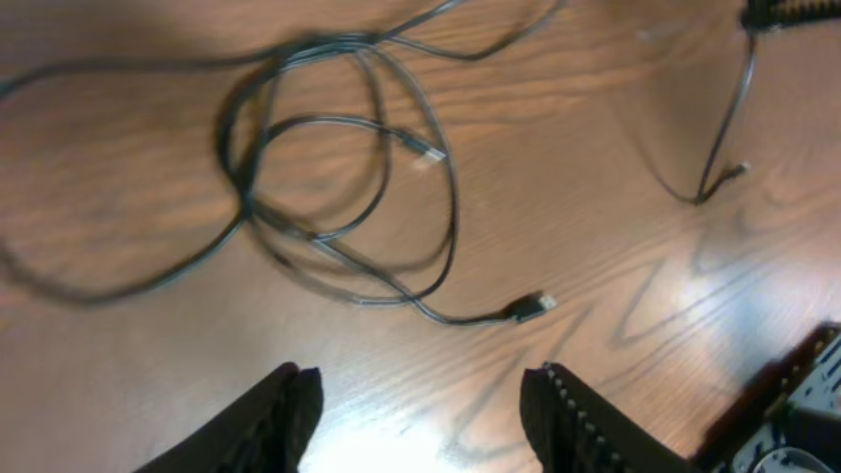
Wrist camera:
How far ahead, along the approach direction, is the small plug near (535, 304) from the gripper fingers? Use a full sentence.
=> The remaining forward travel before the fingers are even with the small plug near (535, 304) is 0.232 m.
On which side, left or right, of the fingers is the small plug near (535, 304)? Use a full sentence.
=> To reach the small plug near (535, 304), the hand has to go right.
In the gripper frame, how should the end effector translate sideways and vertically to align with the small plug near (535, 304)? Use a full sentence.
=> It's 0.095 m to the right and 0.140 m down in the gripper's frame.
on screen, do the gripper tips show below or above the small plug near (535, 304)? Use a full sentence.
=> In the picture, the gripper tips are below the small plug near (535, 304).
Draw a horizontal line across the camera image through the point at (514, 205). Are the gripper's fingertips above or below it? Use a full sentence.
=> In the camera image, the gripper's fingertips are below the point at (514, 205).
